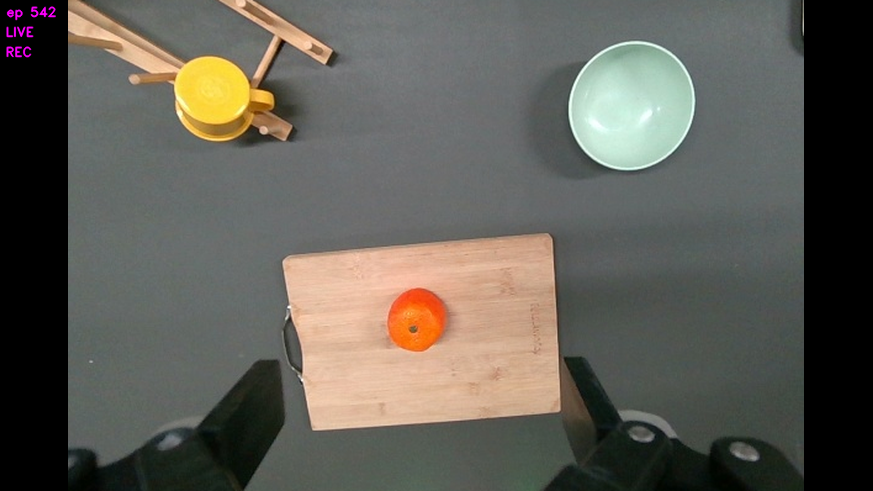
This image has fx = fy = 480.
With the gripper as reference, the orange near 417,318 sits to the left.
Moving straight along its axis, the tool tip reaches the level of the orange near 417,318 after three hundred seventy millimetres.
